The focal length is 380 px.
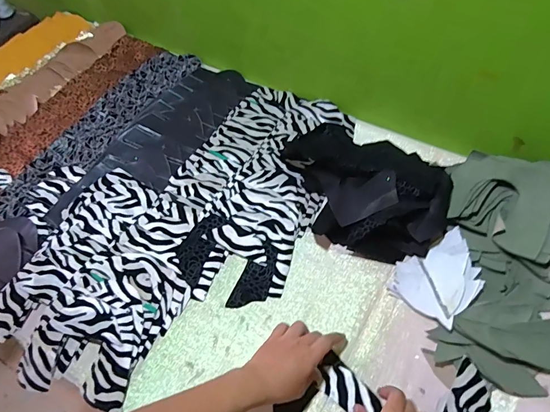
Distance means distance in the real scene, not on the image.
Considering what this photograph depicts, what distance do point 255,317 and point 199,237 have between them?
0.493 ft

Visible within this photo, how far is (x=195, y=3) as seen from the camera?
751mm

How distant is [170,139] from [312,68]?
0.302 meters

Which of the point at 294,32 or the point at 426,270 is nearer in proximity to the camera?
the point at 426,270

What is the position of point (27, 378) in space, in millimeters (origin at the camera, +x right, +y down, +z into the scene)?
(-338, 235, 525)

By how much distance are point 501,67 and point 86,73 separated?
796mm

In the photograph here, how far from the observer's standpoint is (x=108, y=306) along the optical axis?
0.544 metres

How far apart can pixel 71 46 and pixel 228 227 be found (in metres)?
0.620

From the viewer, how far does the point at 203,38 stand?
2.647 feet

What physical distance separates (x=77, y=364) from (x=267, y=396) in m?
0.290

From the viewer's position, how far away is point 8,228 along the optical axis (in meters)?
0.631

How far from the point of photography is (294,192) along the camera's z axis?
63.9 centimetres

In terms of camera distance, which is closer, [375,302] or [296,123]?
[375,302]

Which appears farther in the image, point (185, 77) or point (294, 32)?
point (185, 77)

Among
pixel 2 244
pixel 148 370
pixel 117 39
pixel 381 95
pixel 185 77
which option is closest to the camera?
pixel 148 370

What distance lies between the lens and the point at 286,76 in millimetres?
751

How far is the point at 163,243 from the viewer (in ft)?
1.965

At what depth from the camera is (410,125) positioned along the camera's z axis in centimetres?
69.2

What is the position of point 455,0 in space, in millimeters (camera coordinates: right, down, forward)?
(268, -304, 560)

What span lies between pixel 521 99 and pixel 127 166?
64.4cm

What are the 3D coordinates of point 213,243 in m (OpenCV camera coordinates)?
(-0.096, 0.058, 0.599)

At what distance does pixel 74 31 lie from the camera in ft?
3.110

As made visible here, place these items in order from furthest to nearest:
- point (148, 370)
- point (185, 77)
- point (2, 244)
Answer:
point (185, 77), point (2, 244), point (148, 370)
